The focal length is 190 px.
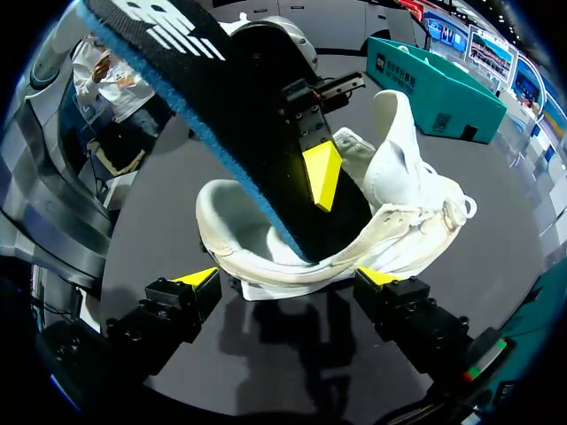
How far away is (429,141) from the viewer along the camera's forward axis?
27.9 cm

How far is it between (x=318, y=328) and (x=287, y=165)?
156mm

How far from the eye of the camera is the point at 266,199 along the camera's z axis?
0.266 ft

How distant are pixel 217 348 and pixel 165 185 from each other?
10.62 inches

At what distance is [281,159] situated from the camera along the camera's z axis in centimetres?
9.8

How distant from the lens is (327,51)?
182.3cm

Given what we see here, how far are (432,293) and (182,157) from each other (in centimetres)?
44.8

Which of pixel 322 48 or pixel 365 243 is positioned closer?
pixel 365 243

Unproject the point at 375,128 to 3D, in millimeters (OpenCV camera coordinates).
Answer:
(164, -140, 305)

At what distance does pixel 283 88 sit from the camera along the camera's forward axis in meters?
0.14

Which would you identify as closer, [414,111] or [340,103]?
[340,103]

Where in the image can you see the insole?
[222,116]

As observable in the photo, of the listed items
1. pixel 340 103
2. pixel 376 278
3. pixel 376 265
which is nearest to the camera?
pixel 376 278

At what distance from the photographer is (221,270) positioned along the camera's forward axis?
196 mm

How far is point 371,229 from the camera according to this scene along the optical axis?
0.09 metres

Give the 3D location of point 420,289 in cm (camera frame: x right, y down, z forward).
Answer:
(6.2, 4.0, 6.4)

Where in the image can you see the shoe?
(399, 177)

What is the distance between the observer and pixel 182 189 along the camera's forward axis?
270mm

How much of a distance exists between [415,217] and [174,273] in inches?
10.17
